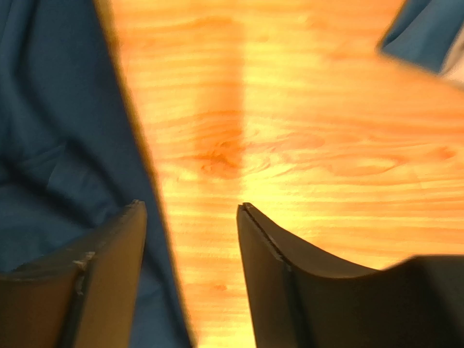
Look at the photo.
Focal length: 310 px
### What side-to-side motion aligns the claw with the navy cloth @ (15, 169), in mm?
Left by 130 millimeters

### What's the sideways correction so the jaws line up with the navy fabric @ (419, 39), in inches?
Right by 5.2 inches

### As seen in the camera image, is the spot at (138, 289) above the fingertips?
No

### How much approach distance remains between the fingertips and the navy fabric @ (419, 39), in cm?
9.2 centimeters

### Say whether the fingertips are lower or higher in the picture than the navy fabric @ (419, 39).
Lower

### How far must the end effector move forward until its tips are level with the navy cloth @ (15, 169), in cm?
6.6 centimeters

